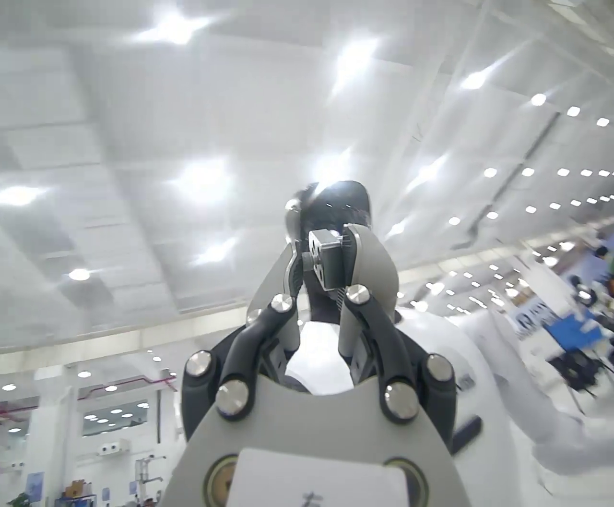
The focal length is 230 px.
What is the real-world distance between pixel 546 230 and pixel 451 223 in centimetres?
317.9

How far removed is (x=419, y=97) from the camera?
11.125 feet

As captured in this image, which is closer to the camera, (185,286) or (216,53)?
(216,53)

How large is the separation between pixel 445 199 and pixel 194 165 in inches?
183.06

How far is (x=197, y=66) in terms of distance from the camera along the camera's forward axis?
2.598 meters

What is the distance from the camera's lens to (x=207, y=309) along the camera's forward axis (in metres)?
4.842

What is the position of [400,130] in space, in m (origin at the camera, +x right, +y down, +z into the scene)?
(1.337, -1.721, 3.623)

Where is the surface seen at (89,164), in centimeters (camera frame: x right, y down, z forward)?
(-310.6, -101.0, 287.5)

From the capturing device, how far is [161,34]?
235.2 cm

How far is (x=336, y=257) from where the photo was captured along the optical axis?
12.2 centimetres

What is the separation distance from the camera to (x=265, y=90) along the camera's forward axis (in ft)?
9.560

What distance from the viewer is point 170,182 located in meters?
3.275

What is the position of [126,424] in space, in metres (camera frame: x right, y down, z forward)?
(-4.265, 4.140, 4.548)

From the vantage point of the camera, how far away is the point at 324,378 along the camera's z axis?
28.7 centimetres

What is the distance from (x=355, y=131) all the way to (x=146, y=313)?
524.2cm

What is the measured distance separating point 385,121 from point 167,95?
301.9 centimetres

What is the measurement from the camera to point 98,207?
317.5 cm

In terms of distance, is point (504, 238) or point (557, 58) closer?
point (557, 58)

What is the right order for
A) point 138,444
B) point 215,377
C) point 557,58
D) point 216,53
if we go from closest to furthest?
point 215,377
point 216,53
point 557,58
point 138,444

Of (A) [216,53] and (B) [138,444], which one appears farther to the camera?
(B) [138,444]

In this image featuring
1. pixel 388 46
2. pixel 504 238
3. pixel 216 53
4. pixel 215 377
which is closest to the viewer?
pixel 215 377

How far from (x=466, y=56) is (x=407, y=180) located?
1925mm

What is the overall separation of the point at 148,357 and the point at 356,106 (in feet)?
19.147
